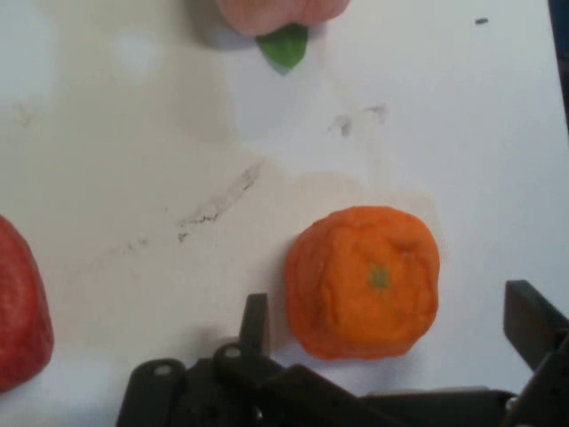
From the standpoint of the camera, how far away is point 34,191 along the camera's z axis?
0.224 meters

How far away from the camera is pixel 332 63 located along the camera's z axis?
272 mm

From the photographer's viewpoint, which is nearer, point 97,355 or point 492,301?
point 97,355

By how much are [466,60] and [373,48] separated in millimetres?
53

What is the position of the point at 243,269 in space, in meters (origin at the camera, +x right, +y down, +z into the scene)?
(-0.018, 0.025, 0.235)

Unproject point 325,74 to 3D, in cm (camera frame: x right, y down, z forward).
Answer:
(2.0, -6.9, 27.0)

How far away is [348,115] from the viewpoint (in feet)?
0.875

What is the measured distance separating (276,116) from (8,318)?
0.148m

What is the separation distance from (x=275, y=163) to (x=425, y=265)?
0.086 metres

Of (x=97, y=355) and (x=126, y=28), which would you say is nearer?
(x=97, y=355)

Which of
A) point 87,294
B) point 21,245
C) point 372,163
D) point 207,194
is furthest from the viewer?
point 372,163

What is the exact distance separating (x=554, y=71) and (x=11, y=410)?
0.312 metres

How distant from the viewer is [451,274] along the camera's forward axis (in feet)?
0.840

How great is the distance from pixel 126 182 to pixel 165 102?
42mm

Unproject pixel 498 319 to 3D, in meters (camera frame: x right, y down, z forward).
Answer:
(0.100, 0.050, 0.255)

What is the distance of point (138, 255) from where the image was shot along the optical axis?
0.742 feet

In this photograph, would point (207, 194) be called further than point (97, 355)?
Yes

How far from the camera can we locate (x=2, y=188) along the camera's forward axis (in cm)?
22.1

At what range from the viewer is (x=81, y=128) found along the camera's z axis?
23.5cm

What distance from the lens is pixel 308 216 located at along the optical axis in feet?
0.813

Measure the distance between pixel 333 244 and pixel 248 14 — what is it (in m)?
0.116

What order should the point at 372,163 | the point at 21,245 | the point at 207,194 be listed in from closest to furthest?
the point at 21,245, the point at 207,194, the point at 372,163

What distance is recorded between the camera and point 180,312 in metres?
0.224
